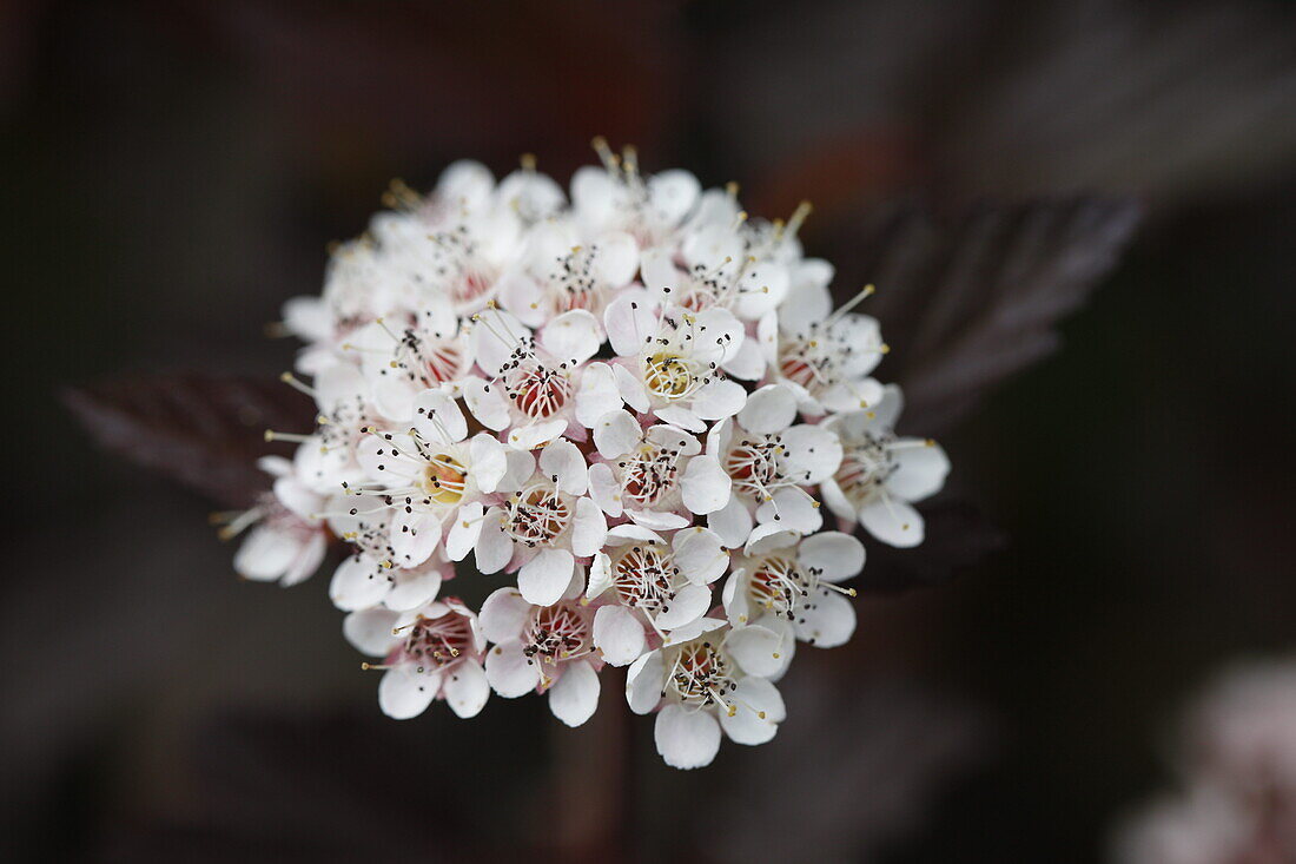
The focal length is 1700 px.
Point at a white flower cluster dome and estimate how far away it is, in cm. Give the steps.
Location: (588, 452)
Edges: (288, 378), (920, 519)
Span in pixels = √((920 - 288)² + (519 - 378)²) = 648 px
Real span ≈ 4.2 cm
Distance = focal length · real span / span in pixels = 1700 · 4.2 / 648 = 11.0 cm
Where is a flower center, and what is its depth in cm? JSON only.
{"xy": [436, 641], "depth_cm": 11.2}
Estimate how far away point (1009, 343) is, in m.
0.124
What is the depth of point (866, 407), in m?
0.114
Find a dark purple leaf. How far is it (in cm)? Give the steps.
Location: (979, 292)
Edges: (880, 370), (1135, 206)
Span in pixels = √((1135 - 880)² + (370 - 206)²) = 303 px
Real span ≈ 2.2 cm
Distance = focal length · real span / span in pixels = 1700 · 2.2 / 303 = 12.3 cm
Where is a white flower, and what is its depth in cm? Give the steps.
Location: (429, 474)
Edges: (392, 559), (462, 411)
Span in pixels = √((462 - 392)² + (559 - 411)²) = 164 px
Real span ≈ 1.0 cm
Distance = focal length · real span / span in pixels = 1700 · 1.0 / 164 = 10.4 cm
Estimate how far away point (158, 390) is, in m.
0.125
